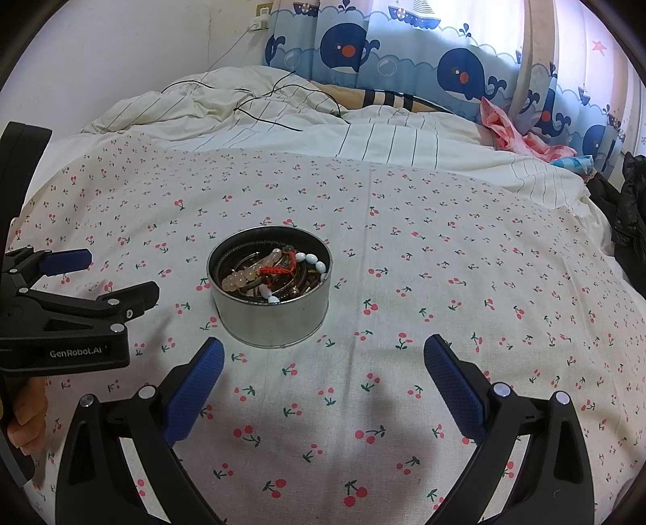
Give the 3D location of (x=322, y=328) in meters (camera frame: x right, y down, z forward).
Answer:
(-0.002, 0.044, 0.189)

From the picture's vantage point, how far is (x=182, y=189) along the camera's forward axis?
32.5cm

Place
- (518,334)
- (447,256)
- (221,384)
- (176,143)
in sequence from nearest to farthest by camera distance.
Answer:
1. (221,384)
2. (518,334)
3. (447,256)
4. (176,143)

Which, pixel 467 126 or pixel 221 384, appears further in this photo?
pixel 467 126

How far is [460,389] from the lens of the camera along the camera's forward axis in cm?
6.9

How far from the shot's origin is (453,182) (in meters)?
0.385

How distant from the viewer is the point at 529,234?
28.1 cm

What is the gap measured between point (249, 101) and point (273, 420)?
2.767ft

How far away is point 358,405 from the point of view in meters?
0.145

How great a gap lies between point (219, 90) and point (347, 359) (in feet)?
2.860

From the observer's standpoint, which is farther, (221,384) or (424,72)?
(424,72)

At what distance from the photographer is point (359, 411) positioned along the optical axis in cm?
14.1

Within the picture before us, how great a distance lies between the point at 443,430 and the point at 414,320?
9.2cm

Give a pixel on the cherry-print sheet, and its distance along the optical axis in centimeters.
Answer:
[444, 250], 25.9 centimeters

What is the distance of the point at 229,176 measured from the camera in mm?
353

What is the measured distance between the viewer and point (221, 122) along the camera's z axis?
0.623 metres

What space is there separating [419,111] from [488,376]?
94.2 cm

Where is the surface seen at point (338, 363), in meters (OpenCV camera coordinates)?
(0.009, 0.065, 0.166)
